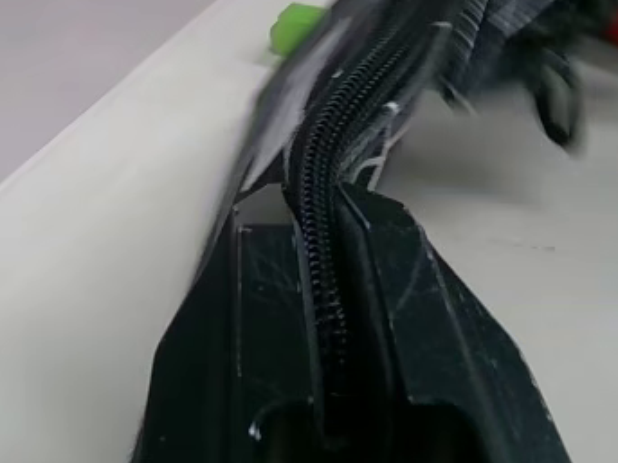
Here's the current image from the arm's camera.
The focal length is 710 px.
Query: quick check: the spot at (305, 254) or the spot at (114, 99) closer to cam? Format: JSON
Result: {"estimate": "spot at (305, 254)"}
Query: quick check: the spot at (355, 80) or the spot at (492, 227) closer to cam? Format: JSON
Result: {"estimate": "spot at (355, 80)"}
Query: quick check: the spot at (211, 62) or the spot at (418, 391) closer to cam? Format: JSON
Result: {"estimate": "spot at (418, 391)"}
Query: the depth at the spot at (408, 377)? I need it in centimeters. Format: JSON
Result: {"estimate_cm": 6.4}
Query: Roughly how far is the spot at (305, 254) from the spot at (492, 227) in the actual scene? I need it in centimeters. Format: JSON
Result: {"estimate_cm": 15.8}
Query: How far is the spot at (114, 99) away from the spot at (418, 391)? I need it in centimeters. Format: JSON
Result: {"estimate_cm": 29.6}
